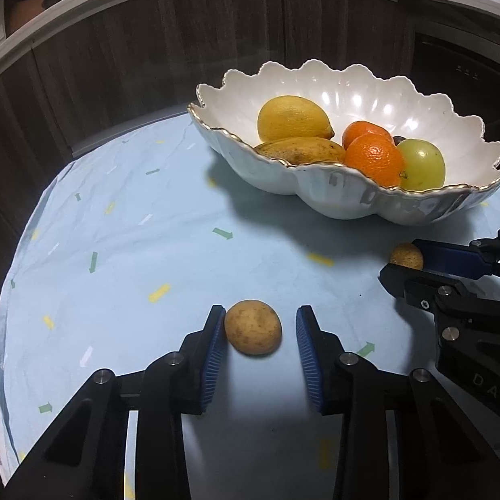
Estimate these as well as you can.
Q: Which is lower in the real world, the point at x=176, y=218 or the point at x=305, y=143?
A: the point at x=176, y=218
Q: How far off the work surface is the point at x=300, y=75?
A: 6 cm
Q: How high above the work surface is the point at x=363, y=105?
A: 3 cm
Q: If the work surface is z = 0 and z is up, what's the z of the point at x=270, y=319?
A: 2 cm
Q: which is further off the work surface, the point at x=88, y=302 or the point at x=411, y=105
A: the point at x=411, y=105
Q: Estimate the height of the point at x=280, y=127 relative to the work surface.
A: 4 cm
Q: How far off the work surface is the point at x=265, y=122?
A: 4 cm
